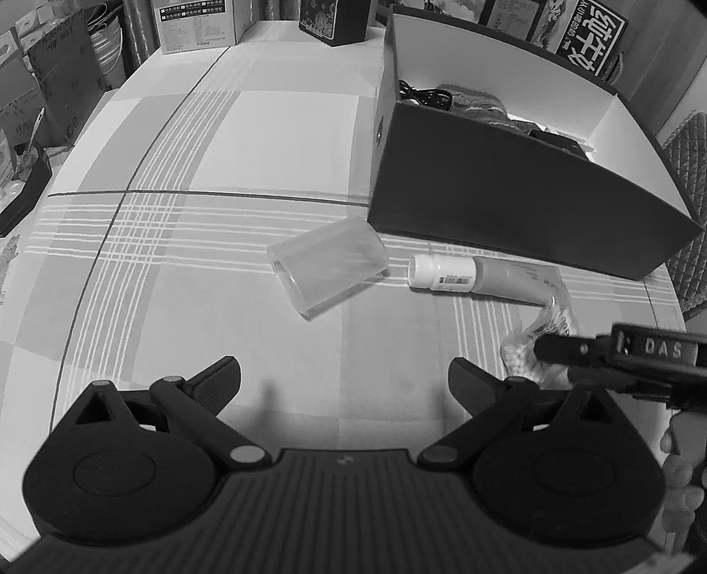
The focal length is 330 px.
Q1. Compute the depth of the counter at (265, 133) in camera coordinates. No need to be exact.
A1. 31 cm

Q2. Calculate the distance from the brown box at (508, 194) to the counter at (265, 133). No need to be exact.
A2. 24 cm

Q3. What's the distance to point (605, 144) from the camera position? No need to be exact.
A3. 33 cm

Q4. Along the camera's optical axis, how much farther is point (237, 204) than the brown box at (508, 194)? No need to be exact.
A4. 6 cm

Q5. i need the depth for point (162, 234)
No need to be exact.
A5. 25 cm

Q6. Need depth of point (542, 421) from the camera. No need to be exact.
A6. 8 cm

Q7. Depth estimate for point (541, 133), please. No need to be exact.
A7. 30 cm

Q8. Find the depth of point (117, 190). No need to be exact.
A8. 26 cm

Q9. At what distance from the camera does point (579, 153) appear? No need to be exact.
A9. 29 cm

